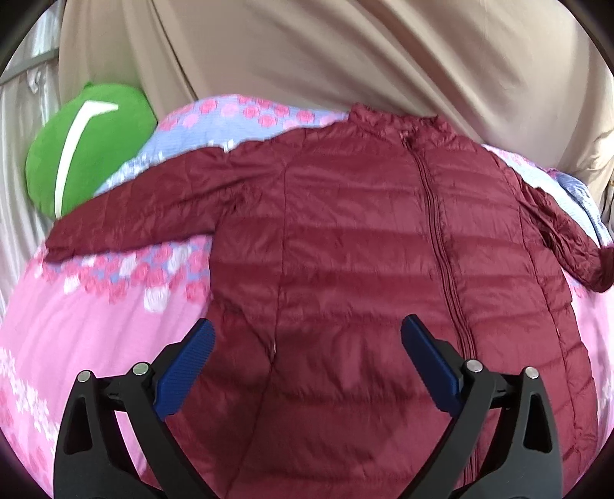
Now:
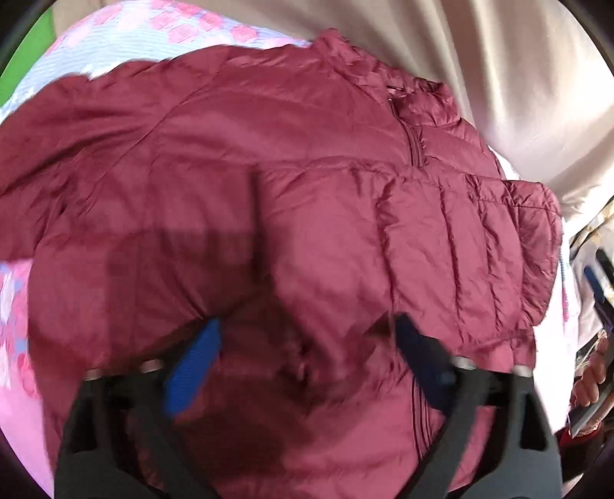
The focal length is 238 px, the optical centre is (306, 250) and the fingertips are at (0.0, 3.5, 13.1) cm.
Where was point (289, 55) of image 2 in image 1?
[338, 128]
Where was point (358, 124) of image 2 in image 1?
[384, 158]
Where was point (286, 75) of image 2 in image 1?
[340, 141]
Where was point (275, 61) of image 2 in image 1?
[332, 134]
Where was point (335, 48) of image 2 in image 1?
[363, 116]
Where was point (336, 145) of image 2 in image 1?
[374, 170]
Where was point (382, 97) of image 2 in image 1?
[396, 140]
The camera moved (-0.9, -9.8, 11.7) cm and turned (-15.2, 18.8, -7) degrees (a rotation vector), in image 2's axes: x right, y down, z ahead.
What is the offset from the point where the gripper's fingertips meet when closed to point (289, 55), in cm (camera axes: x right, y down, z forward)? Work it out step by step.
Same point in image 1: (338, 128)
Lens distortion: too large to triangulate
Estimated depth ≈ 15.3 cm
Right of the camera ≈ -1.5 cm
Down from the camera ≈ -16.8 cm
From the fingertips = (right, down, depth) − fingertips = (-1.5, -16.8, 15.3) − (0.0, 3.5, 13.1) = (-1.5, -20.3, 2.2) cm
Is that point where the fingertips would close? no
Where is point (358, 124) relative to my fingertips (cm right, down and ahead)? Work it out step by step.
Same point in image 1: (384, 158)
Lens distortion: too large to triangulate
Estimated depth ≈ 15.1 cm
Right of the camera ≈ 3.8 cm
Down from the camera ≈ -9.0 cm
From the fingertips = (right, down, depth) − fingertips = (3.8, -9.0, 15.1) − (0.0, 3.5, 13.1) = (3.8, -12.5, 2.0) cm
Is that point where the fingertips would close? no
